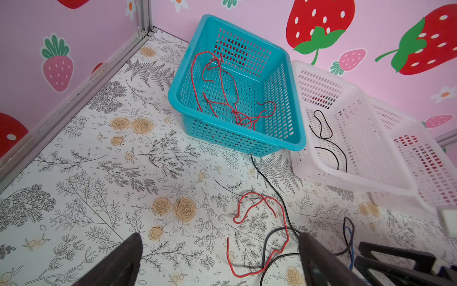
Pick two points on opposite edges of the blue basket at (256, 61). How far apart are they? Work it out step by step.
True span ≈ 26.2 cm
Edge pixels: (179, 66), (301, 118)
Span in the image = sqrt((301 - 179)^2 + (118 - 66)^2) = 133 px
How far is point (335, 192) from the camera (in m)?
0.413
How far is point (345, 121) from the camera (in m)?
0.513
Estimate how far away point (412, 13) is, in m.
0.411
